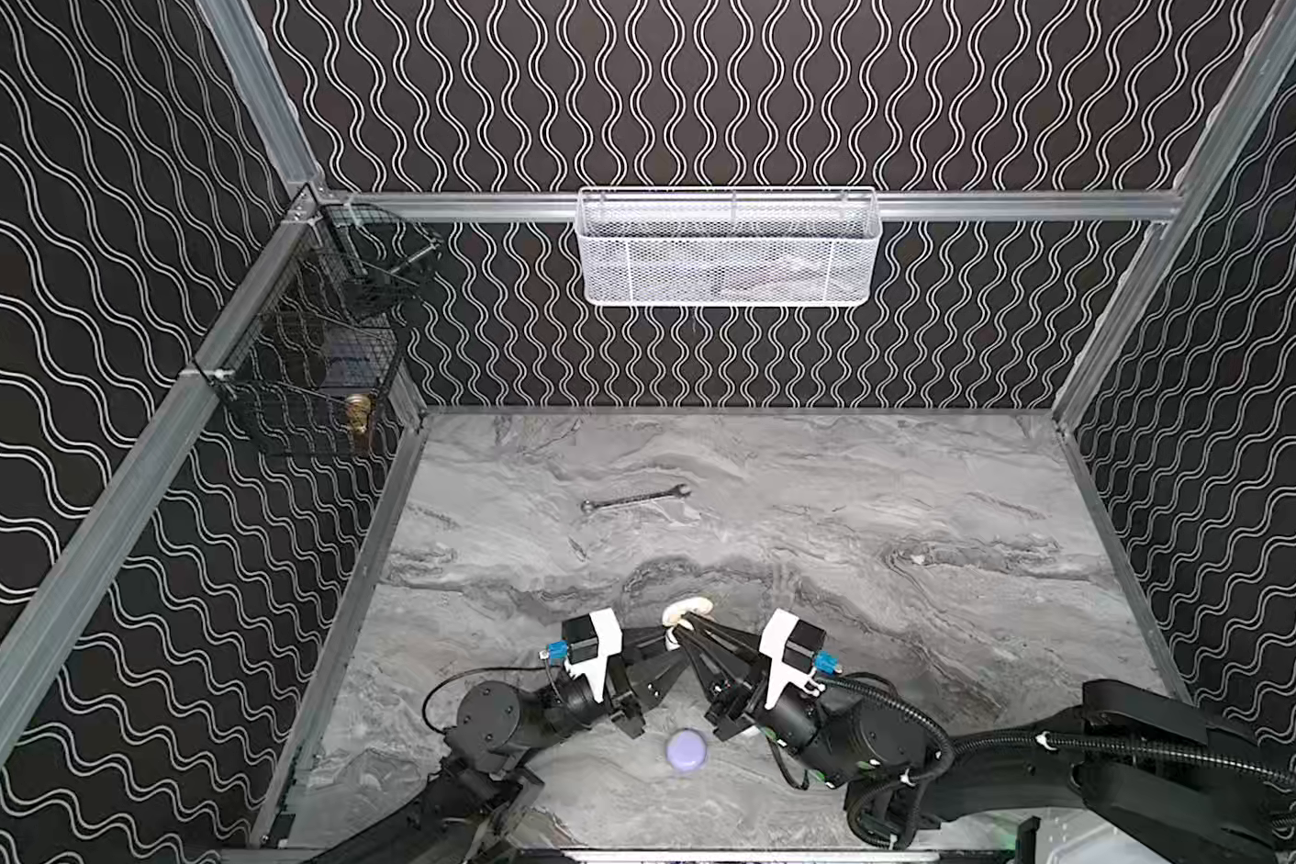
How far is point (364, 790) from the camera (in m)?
0.830
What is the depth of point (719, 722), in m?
0.626
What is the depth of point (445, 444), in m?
1.180
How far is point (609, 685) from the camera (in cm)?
63.6
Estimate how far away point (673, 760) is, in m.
0.840
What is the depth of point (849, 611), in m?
0.991
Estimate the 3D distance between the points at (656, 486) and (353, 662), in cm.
50.5
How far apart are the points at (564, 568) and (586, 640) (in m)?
0.463
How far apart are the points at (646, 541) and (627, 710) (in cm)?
45.2
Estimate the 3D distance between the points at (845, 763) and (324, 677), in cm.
77.1
